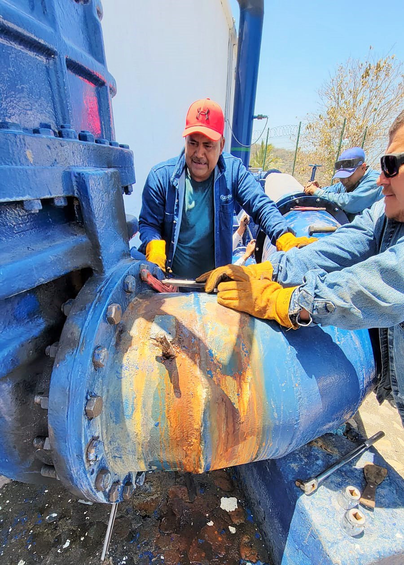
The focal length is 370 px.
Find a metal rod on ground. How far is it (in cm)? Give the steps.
Position in the image: (325, 474)
Edge pixels: (301, 488), (383, 432)
Apparent size = sqrt((383 - 301)^2 + (488 - 432)^2) = 99 px
True size: about 30.9 cm
Depth = focal length * true size / apparent size = 370 * 30.9 / 99 = 115.5 cm
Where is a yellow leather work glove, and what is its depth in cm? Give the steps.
Position in the image: (258, 299)
Edge pixels: (217, 289), (288, 307)
Apparent size = sqrt((288 - 217)^2 + (307 - 289)^2) = 73 px
True size: about 21.3 cm
Depth = focal length * true size / apparent size = 370 * 21.3 / 73 = 108.0 cm
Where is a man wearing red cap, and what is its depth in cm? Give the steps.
Position in the image: (204, 202)
Edge pixels: (193, 278), (214, 102)
Apparent size = sqrt((214 - 193)^2 + (278 - 102)^2) = 177 px
True size: about 82.5 cm
Depth = focal length * true size / apparent size = 370 * 82.5 / 177 = 172.5 cm
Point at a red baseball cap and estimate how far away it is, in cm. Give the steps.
Position in the image: (204, 119)
Edge pixels: (188, 111), (224, 128)
Apparent size = sqrt((224 - 188)^2 + (128 - 111)^2) = 40 px
True size: about 17.1 cm
Depth = focal length * true size / apparent size = 370 * 17.1 / 40 = 158.2 cm
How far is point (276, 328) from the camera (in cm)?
107.6
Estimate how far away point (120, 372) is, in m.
0.944
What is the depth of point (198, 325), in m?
1.014
